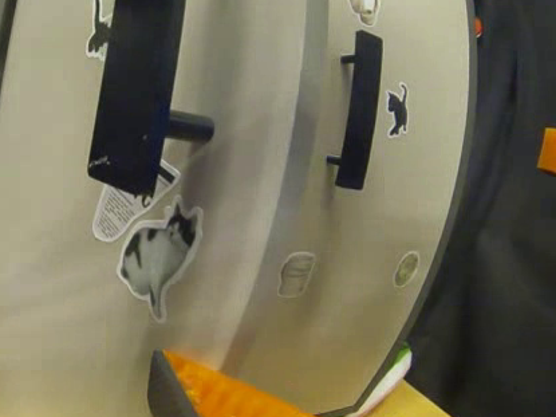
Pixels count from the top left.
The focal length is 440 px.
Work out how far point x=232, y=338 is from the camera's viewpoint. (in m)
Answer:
0.131
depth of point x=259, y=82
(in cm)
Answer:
12.6
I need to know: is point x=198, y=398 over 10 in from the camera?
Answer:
No.
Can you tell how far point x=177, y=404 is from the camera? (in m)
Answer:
0.114
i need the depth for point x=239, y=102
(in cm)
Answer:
13.1
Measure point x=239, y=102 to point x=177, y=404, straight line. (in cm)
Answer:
10.4
